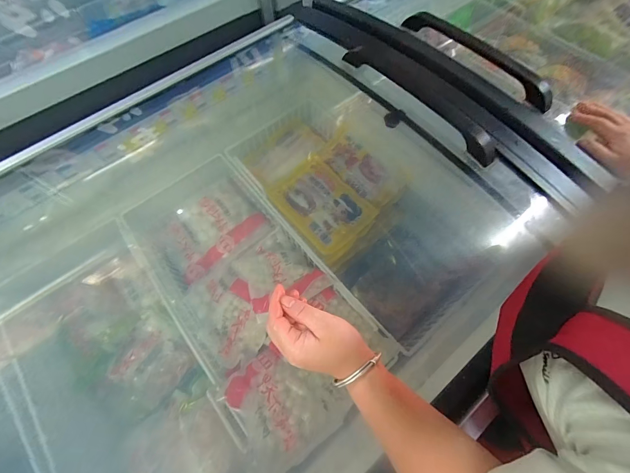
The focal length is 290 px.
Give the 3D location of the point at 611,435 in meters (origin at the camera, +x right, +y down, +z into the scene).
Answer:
(0.146, 0.098, 0.142)

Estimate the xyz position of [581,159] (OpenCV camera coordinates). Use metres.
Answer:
(0.440, -0.127, 0.474)

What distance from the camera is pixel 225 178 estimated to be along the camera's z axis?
2.549 feet

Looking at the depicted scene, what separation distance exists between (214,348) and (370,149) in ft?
1.87

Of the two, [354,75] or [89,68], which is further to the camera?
[89,68]

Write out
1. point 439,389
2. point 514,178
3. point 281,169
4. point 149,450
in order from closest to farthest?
1. point 439,389
2. point 514,178
3. point 149,450
4. point 281,169

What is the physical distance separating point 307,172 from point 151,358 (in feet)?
1.85

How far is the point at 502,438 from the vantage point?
34.5cm

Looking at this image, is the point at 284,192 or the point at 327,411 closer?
the point at 327,411

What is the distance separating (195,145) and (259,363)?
51.5 cm

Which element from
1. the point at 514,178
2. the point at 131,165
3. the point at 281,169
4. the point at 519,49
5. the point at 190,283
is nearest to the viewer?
the point at 514,178

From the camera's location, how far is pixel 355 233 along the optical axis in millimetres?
640

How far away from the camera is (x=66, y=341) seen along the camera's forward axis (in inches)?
26.26

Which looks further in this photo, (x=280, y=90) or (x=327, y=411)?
(x=280, y=90)

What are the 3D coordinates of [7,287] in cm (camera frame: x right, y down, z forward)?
(-66.2, 11.0, 61.9)

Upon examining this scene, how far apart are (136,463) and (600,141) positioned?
3.322 feet

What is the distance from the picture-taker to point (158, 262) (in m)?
0.68

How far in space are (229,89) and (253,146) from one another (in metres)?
0.15

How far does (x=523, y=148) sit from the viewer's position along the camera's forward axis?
1.599ft

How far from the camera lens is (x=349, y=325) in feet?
1.00

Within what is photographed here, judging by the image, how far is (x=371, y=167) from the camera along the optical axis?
2.299ft

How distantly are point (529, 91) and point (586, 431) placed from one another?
59.4cm

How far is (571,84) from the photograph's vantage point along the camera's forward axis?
91.3 centimetres
